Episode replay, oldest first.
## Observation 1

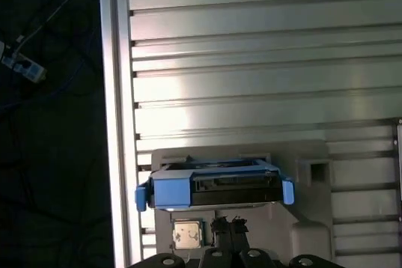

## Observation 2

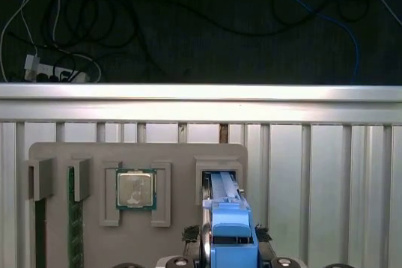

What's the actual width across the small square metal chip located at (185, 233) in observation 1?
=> About 3.5 cm.
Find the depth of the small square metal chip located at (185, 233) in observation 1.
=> About 35.0 cm.
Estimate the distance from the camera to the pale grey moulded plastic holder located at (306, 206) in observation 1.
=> About 36.1 cm.
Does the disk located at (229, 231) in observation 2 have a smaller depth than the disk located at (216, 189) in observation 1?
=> Yes.
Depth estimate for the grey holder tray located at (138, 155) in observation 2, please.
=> About 27.7 cm.
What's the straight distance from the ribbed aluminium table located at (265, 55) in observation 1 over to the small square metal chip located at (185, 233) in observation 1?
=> About 23.7 cm.
